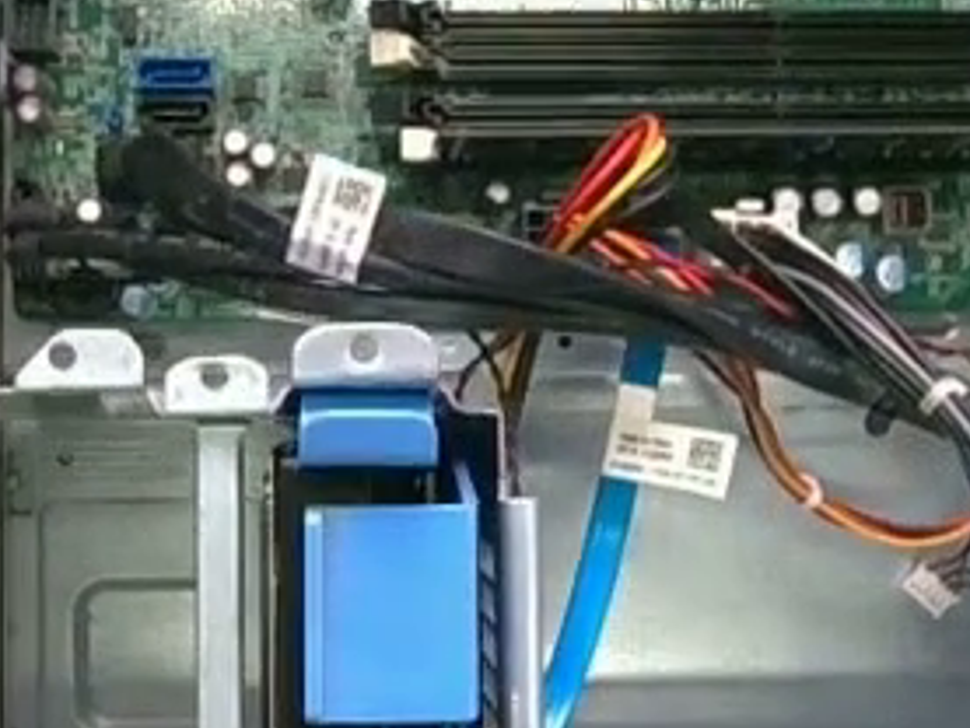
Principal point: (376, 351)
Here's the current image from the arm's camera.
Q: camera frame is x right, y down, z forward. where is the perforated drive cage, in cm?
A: (-6.1, 7.8, 31.8)
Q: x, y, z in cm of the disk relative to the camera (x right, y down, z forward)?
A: (0.1, 3.2, 16.8)
